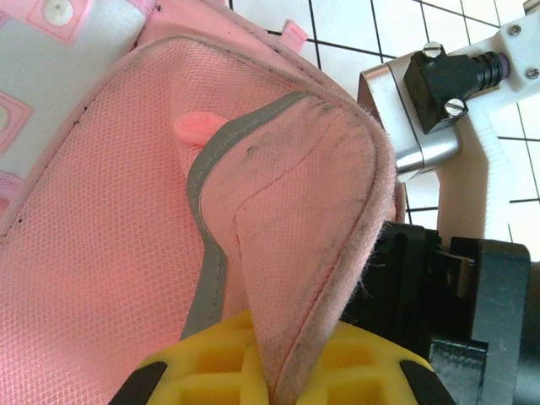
> Tell me if the spot at pixel column 160, row 202 is beyond 40 cm from the camera.
no
> Which is farther out, the spot at pixel column 531, row 182 or the spot at pixel column 241, row 355? Use a full sentence.
For the spot at pixel column 531, row 182 versus the spot at pixel column 241, row 355, the deeper object is the spot at pixel column 531, row 182.
> i need the depth for the spot at pixel column 63, row 320
Use a full sentence.
Looking through the camera, the spot at pixel column 63, row 320 is about 17.9 cm away.
> Which is the far one, the spot at pixel column 521, row 227 or the spot at pixel column 378, row 55? Use a full sentence.
Out of the spot at pixel column 521, row 227 and the spot at pixel column 378, row 55, the one further from the camera is the spot at pixel column 521, row 227.
> What's the range from the camera to the spot at pixel column 385, row 341? Use a full sentence.
The camera is separated from the spot at pixel column 385, row 341 by 7.2 cm.
> need distance the spot at pixel column 378, row 55 to the spot at pixel column 63, row 320
Use a full sentence.
The distance of the spot at pixel column 378, row 55 from the spot at pixel column 63, row 320 is about 42.9 cm.
